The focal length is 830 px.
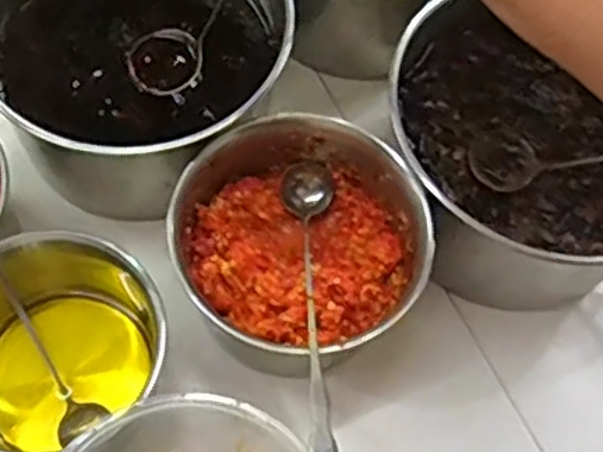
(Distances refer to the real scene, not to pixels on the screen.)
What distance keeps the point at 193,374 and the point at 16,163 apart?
0.685ft

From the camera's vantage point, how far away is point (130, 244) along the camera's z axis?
0.597 meters

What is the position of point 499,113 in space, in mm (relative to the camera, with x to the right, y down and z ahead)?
(147, -84, 626)

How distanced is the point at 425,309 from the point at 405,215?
3.44 inches

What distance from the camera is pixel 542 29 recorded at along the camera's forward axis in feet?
1.274

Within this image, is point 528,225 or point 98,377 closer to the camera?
point 98,377

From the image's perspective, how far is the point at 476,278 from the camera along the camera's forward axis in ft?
1.996

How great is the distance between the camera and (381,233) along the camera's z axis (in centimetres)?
56.5

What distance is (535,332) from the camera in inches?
24.35

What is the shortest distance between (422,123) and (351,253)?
0.349 ft

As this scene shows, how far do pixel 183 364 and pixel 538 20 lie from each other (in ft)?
1.072

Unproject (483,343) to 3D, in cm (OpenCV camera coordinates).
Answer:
(13.1, 8.5, 60.7)

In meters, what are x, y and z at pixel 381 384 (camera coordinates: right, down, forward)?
(0.055, 0.109, 0.577)

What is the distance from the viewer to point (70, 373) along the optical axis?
0.569 metres

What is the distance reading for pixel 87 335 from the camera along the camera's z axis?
58.0 centimetres

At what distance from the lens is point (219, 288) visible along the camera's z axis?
0.526 metres

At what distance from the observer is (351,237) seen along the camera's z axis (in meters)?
0.575

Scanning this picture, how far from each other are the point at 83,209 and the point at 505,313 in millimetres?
324

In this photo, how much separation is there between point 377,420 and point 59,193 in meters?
0.287

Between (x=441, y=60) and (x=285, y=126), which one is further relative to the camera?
(x=441, y=60)
